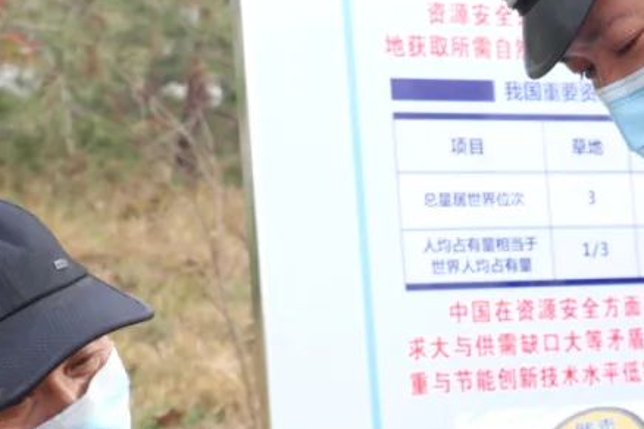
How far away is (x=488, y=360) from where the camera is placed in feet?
9.51

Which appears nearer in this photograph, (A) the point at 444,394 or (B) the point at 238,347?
(A) the point at 444,394

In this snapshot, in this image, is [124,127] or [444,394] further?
[124,127]

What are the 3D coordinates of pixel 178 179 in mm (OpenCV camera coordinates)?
(-556, -133, 7091)

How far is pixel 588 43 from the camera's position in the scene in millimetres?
1799

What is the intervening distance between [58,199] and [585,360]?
3.99m

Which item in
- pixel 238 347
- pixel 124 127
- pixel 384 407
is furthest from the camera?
pixel 124 127

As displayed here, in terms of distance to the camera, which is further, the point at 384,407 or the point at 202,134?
the point at 202,134

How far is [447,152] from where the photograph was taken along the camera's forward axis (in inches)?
115

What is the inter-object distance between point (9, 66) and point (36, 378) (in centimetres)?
450

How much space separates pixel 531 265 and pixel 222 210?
13.8ft

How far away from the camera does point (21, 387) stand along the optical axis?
2.16 m

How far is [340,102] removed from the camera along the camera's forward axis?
2.83 metres

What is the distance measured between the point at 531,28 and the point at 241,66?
100cm

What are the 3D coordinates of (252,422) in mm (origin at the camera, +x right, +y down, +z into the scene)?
(-240, 715, 6224)

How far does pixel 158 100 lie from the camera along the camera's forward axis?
6.83 m

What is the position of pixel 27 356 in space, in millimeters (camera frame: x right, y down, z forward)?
(-351, 170, 2180)

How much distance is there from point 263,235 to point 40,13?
382cm

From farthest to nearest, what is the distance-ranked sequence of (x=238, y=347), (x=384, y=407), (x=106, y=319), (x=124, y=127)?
1. (x=124, y=127)
2. (x=238, y=347)
3. (x=384, y=407)
4. (x=106, y=319)

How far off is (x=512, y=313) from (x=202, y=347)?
3.69 m

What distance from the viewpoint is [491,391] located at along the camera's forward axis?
291cm

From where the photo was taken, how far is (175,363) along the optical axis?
6.41 meters

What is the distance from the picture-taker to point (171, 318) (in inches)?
261
